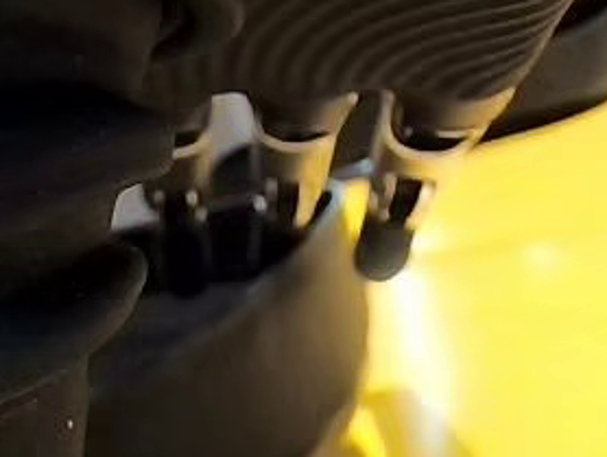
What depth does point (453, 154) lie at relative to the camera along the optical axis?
13.8cm

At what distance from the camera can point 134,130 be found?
6.2cm

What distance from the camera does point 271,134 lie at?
14.5 centimetres

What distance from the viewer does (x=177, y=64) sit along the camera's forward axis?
0.292 feet

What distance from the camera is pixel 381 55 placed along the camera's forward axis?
0.328 ft

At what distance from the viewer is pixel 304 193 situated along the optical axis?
0.509 ft

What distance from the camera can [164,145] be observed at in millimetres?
67

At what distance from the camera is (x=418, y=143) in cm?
13.3

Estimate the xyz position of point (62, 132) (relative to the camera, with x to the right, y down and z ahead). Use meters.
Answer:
(-0.020, -0.008, 0.056)

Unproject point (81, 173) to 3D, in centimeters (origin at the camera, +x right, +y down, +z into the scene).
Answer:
(-1.9, -0.5, 5.7)

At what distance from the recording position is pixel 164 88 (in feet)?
0.303
